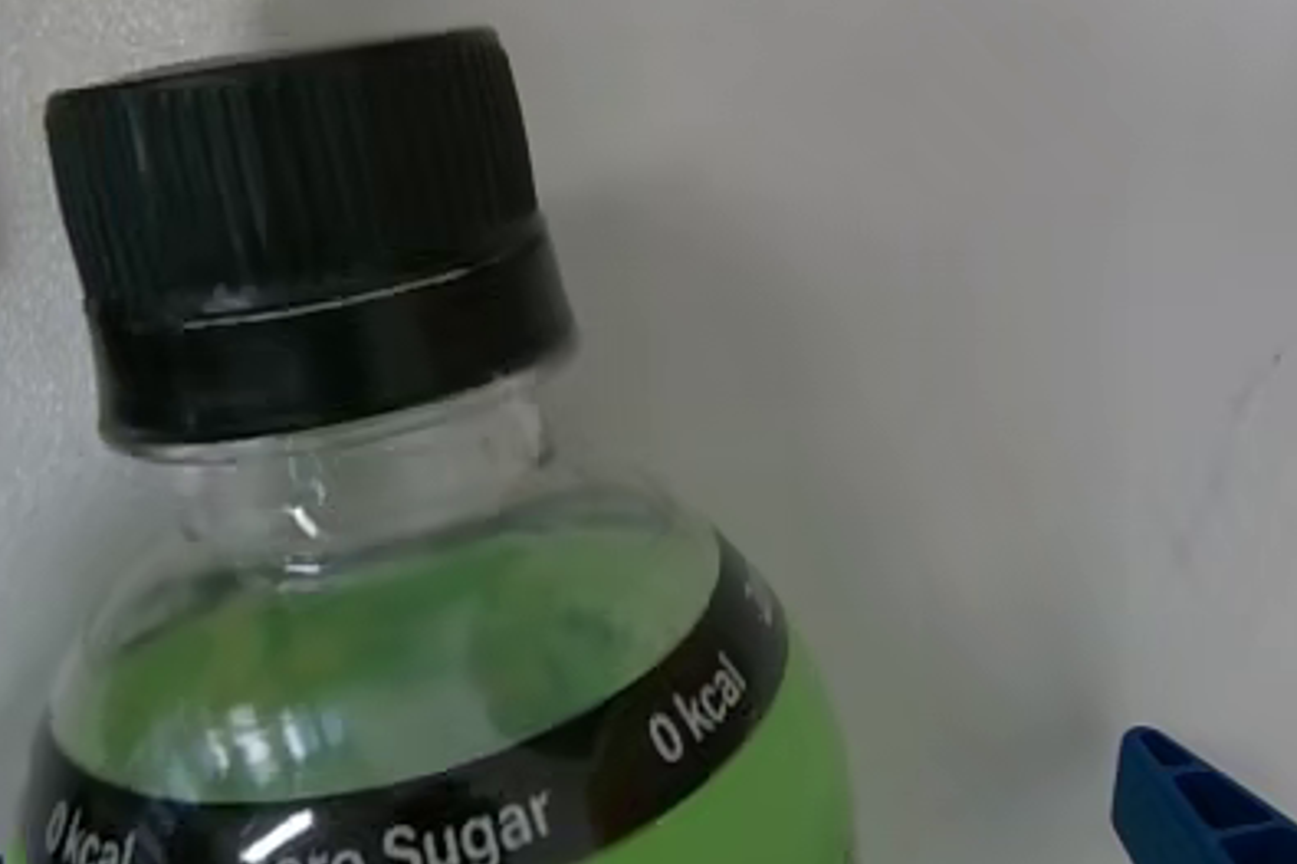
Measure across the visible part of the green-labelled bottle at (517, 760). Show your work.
Real size ≈ 5.4 cm
Opposite edges: (25, 814), (831, 727)
Apparent size = √((831 - 25)² + (814 - 727)²) = 811 px
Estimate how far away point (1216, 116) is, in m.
0.12
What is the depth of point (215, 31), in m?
0.11
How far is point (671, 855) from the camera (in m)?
0.08
